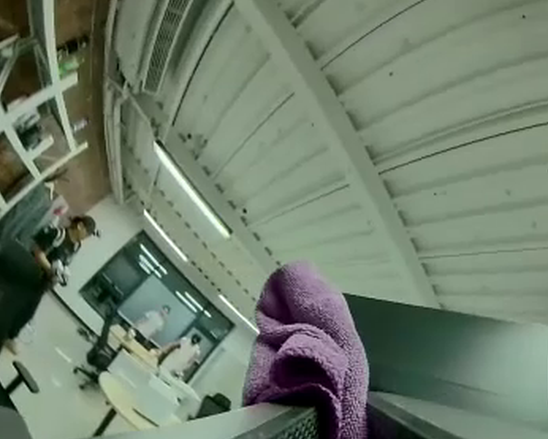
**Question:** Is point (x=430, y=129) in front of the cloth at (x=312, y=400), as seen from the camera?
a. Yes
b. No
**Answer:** b. No

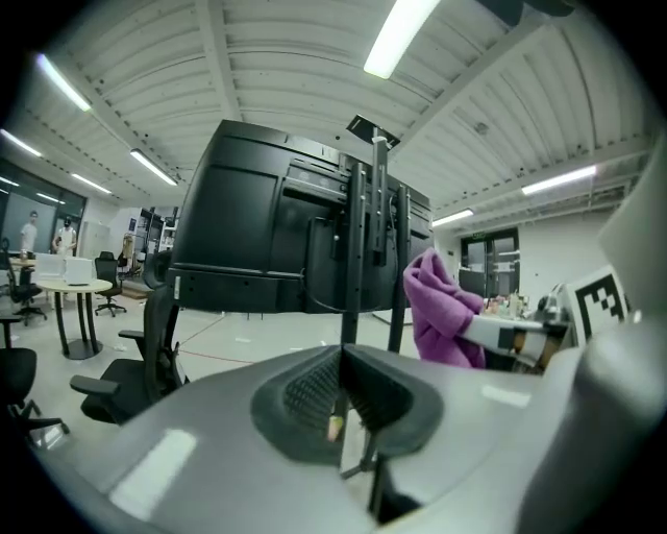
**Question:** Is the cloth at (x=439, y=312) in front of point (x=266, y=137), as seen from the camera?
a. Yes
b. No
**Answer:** a. Yes

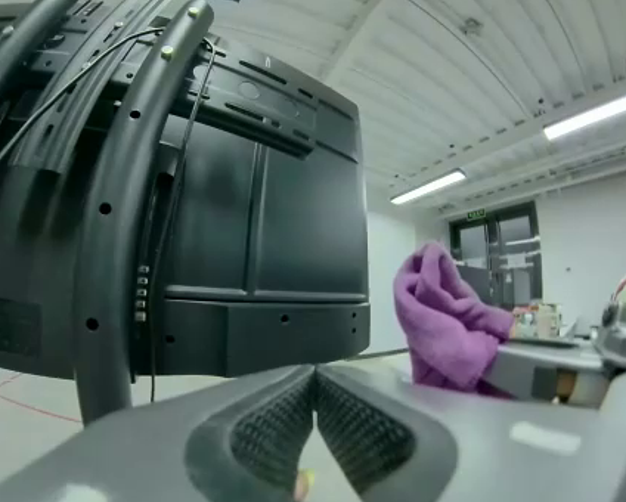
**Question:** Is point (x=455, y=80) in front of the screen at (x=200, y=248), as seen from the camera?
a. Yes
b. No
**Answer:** b. No

